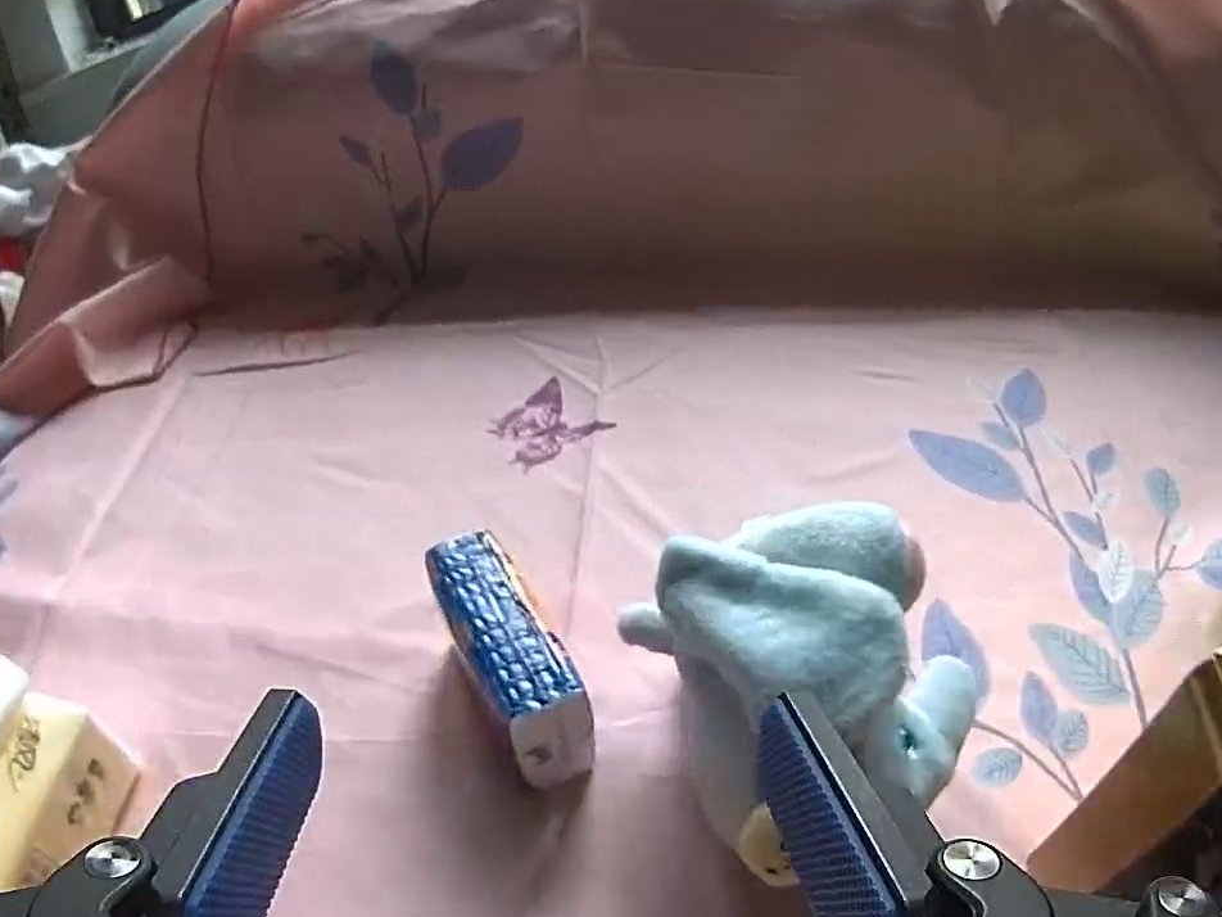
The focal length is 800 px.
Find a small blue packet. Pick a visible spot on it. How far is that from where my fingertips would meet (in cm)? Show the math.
Where the fingertips would meet: pixel (544, 715), depth ≈ 12.9 cm
Small blue packet: pixel (510, 677), depth ≈ 22.2 cm
Ahead = object depth − fingertip depth = 22.2 − 12.9 = 9.3 cm
Right of the fingertips ≈ -0.9 cm
Down from the fingertips ≈ 1.5 cm
Distance = √(ahead² + right² + down²) = √(9.3² + (-0.9)² + 1.5²) = 9.5 cm
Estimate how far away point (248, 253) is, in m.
0.510
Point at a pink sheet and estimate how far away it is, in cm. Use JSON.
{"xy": [802, 388], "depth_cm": 35.8}
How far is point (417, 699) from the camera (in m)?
0.279
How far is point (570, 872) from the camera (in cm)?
22.6
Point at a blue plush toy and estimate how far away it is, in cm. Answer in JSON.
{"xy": [802, 632], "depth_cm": 17.9}
